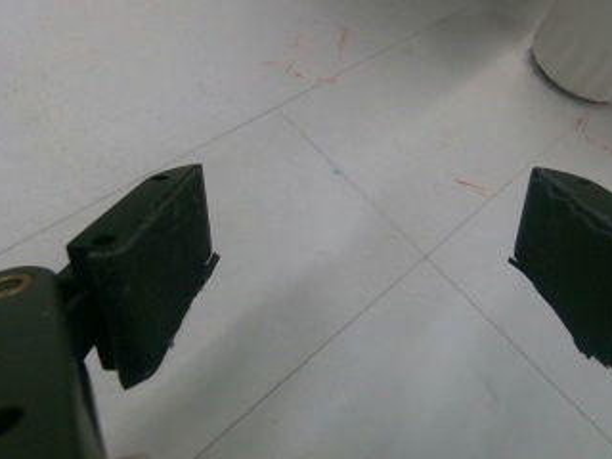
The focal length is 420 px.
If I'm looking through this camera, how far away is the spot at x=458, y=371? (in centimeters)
About 13.5 cm from the camera.
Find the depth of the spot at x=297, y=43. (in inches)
The spot at x=297, y=43 sits about 8.1 in away.
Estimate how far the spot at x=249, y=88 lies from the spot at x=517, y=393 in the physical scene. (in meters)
Straight line: 0.162 m.
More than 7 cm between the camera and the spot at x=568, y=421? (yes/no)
yes
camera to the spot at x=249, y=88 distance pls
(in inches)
I'd estimate 7.5 in.
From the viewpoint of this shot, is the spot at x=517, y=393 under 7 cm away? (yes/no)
no
